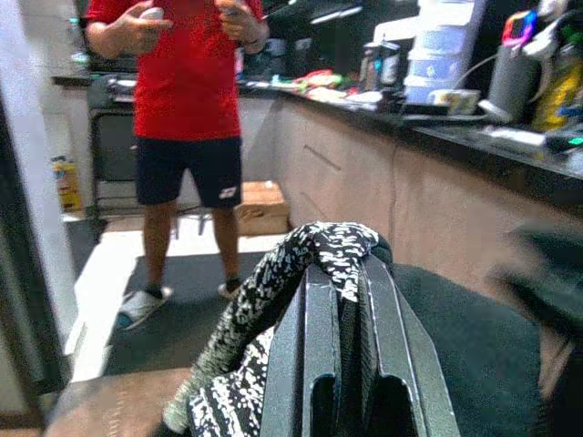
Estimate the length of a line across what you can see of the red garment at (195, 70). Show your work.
Physical span: about 26.7 cm
Endpoints: (138, 70), (233, 70)
Span in pixels = 233 - 138 = 95 px
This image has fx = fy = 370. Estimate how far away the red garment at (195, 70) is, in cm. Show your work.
Depth = focal length * physical span / span in pixels = 370 * 26.7 / 95 = 104.0 cm
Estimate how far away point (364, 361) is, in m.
0.07
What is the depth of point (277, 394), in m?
0.07
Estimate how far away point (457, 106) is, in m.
1.36
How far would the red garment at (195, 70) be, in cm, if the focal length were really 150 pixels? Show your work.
Depth = focal length * physical span / span in pixels = 150 * 26.7 / 95 = 42.2 cm
